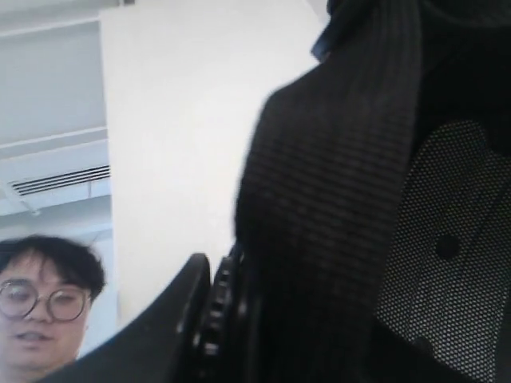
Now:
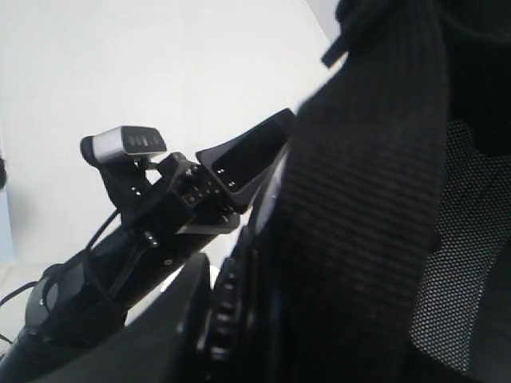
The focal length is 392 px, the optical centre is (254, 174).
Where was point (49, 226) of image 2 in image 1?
hidden
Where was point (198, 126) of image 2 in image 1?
hidden
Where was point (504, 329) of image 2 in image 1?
out of view
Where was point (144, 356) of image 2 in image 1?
on the gripper
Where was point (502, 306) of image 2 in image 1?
out of view
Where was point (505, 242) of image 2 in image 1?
out of view
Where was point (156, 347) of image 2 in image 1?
on the gripper
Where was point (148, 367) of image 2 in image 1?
on the gripper
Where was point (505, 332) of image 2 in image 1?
out of view
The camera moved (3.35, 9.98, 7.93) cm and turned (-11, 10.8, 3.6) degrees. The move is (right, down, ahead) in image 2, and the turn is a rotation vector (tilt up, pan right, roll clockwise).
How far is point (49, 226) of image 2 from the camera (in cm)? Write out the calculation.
Match in image 1: hidden, so can't triangulate
Depth by eye ~ 81.4 cm
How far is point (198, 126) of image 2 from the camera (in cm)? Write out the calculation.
Match in image 1: hidden, so can't triangulate
Depth by eye ~ 87.2 cm
